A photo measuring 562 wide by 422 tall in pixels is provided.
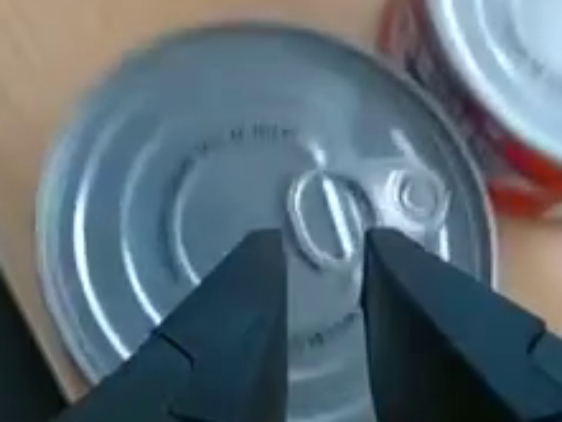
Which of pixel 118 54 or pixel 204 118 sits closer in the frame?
pixel 204 118

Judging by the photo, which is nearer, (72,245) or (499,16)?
(72,245)

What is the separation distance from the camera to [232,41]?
161 millimetres

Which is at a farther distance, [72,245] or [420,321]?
[72,245]

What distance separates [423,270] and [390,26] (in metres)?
0.119

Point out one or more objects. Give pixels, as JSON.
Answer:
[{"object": "silver-lidded tin", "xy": [240, 227]}]

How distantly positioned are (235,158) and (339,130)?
22 millimetres

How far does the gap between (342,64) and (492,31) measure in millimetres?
37

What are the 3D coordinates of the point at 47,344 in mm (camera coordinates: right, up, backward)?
(-48, -27, -170)

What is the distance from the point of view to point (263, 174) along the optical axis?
0.509ft

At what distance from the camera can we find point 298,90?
0.162 m

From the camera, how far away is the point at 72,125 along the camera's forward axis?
0.148 m

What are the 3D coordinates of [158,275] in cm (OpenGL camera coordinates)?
(-2.1, -1.1, -14.6)

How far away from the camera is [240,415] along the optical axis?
0.063 m

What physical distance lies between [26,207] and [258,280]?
0.339 ft

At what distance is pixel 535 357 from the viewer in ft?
0.235

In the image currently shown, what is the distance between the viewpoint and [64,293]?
0.142 metres

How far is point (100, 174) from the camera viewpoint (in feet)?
0.485
